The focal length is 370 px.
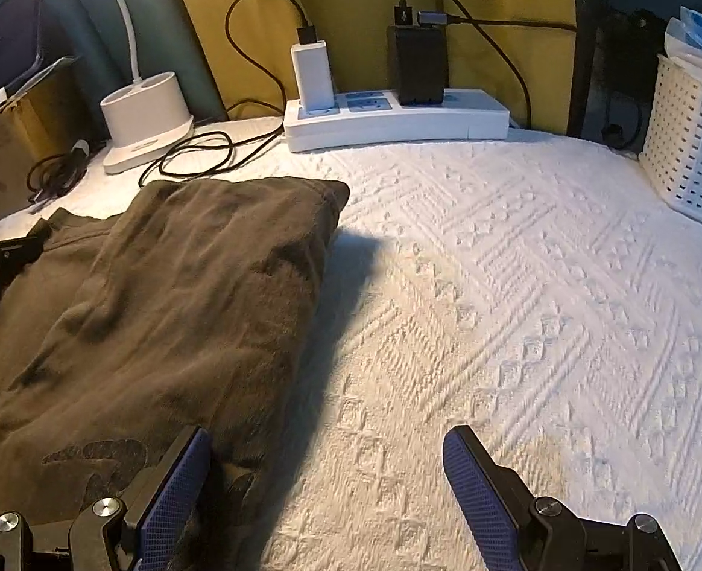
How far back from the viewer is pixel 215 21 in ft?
0.899

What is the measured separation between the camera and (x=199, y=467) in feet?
0.305

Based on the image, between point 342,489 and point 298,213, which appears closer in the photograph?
point 342,489

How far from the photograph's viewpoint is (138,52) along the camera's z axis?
29.7 cm

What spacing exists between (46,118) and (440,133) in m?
0.428

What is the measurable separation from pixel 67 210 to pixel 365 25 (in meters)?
0.328

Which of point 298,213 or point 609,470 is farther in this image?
point 298,213

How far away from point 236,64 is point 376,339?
1.063 feet

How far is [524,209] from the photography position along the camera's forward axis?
21.2 cm

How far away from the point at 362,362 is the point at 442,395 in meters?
0.035

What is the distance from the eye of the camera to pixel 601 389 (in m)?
0.126

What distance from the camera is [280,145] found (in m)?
0.301

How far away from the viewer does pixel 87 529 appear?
5.1cm

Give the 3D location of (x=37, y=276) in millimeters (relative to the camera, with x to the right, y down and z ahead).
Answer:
(-218, -15, 191)

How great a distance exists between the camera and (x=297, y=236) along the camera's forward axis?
15.7cm

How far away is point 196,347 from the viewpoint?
131mm

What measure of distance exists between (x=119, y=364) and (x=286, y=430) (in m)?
0.078

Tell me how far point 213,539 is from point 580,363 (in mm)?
159

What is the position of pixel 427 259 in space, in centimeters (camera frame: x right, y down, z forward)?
(3.9, -1.3, 18.7)

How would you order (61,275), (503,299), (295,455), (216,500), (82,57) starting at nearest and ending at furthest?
(216,500)
(295,455)
(503,299)
(61,275)
(82,57)

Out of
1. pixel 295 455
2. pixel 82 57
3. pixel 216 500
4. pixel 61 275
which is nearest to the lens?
pixel 216 500

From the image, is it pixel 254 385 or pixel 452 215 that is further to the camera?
pixel 452 215

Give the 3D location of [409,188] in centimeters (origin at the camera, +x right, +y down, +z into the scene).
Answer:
(3.8, -6.3, 23.4)
